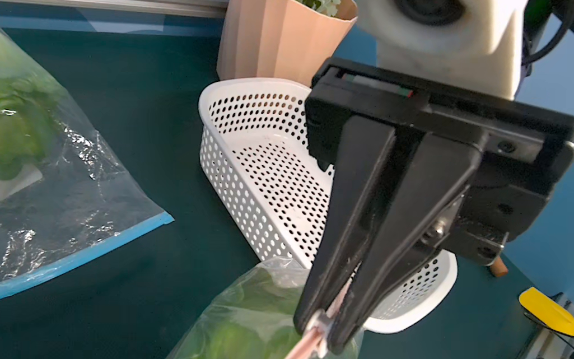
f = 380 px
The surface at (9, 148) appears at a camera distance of 30 cm.
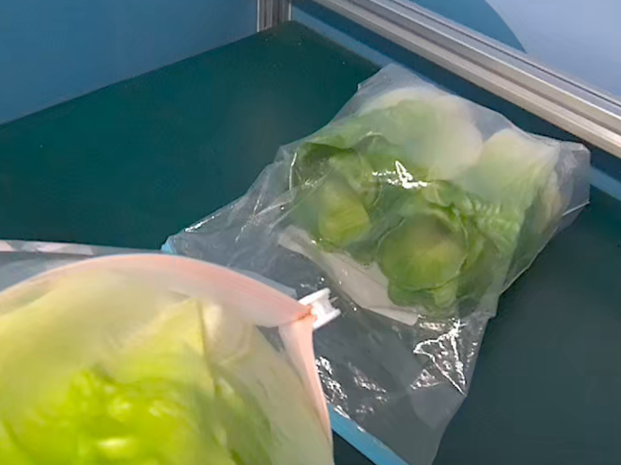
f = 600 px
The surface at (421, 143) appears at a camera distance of 47 cm.
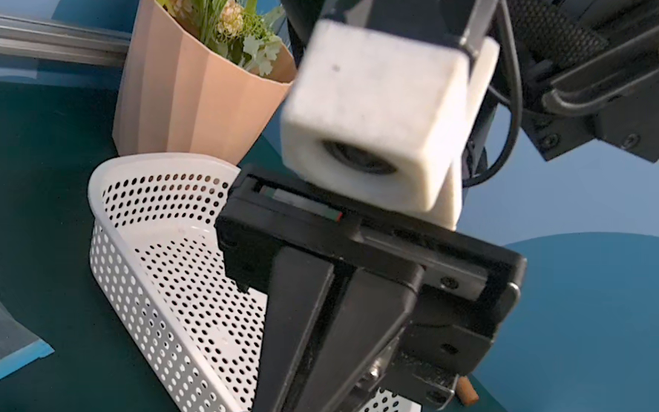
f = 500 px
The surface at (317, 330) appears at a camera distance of 16 cm.
